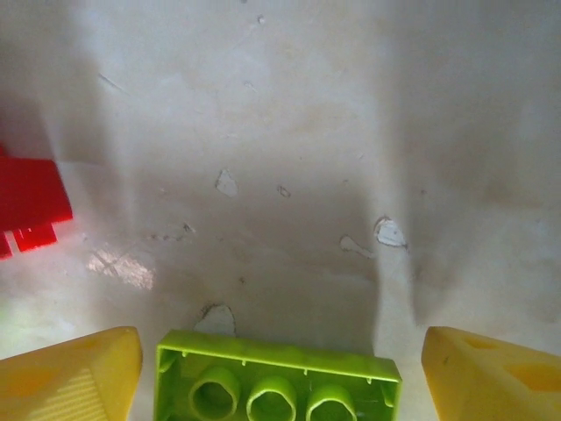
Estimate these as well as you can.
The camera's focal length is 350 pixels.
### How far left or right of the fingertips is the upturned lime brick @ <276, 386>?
Around 0.2 cm to the left.

